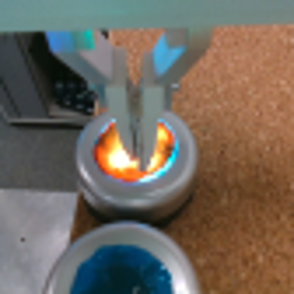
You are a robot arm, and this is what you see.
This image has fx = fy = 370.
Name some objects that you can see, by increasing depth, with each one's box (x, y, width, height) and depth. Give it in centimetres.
1. silver round container: [42, 224, 158, 70], 15.6 cm
2. silver round container: [77, 112, 119, 108], 18.2 cm
3. gray metal plate: [0, 189, 77, 105], 64.2 cm

